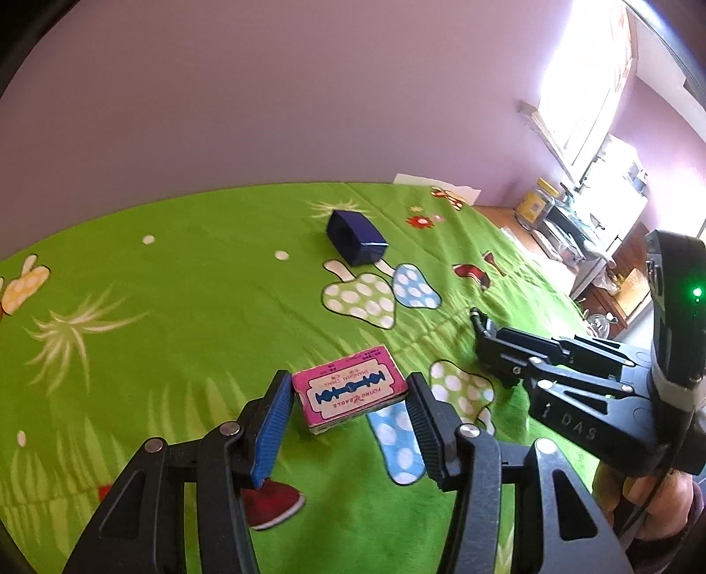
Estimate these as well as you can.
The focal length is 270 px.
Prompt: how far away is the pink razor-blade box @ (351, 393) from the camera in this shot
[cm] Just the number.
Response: 11.1

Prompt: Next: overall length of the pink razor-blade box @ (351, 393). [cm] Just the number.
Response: 4.5

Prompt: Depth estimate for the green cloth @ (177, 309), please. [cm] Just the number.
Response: 14.0

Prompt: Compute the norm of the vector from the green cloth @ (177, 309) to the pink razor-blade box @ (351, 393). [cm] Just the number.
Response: 11.3

